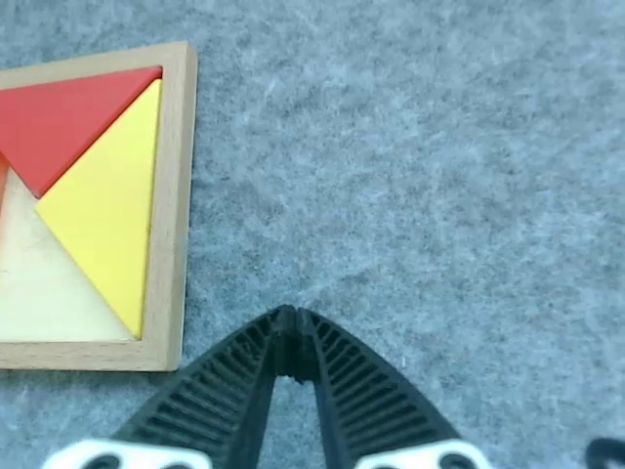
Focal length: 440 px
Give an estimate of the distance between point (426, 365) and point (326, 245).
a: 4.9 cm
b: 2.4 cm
a
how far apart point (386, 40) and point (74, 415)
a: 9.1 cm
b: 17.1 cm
b
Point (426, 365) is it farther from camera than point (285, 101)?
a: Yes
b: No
b
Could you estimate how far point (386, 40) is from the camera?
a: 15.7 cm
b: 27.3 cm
a
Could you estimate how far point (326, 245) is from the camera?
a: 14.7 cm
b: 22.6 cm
a
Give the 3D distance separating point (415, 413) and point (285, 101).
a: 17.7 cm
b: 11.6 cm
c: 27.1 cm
b
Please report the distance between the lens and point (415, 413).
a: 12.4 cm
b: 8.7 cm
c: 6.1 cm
b
